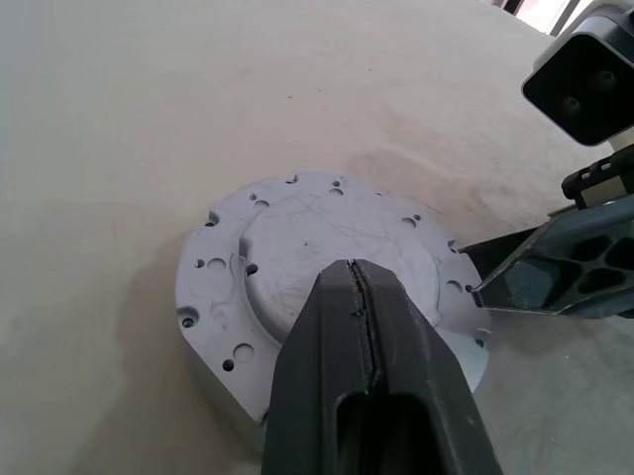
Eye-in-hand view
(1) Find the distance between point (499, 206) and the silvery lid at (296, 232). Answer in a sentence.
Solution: From point (499, 206) to the silvery lid at (296, 232) it is 14.8 cm.
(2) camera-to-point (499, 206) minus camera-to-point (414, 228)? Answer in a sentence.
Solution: In this image, point (499, 206) is behind point (414, 228) by roughly 8.4 cm.
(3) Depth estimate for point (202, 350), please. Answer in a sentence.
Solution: Point (202, 350) sits 9.2 cm from the camera.
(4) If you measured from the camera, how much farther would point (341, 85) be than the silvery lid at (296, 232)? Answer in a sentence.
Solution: The offset in depth of point (341, 85) relative to the silvery lid at (296, 232) is 14.5 cm.
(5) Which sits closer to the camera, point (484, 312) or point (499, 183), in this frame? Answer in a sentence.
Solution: Of point (484, 312) and point (499, 183), the lower depth value goes to point (484, 312).
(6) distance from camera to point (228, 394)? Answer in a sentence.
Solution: From the lens, point (228, 394) is about 8.8 cm away.
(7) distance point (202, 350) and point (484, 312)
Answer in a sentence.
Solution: The vector from point (202, 350) to point (484, 312) has a length of 8.2 cm.
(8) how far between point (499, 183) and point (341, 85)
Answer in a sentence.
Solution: The estimated distance from point (341, 85) to point (499, 183) is 12.2 cm.
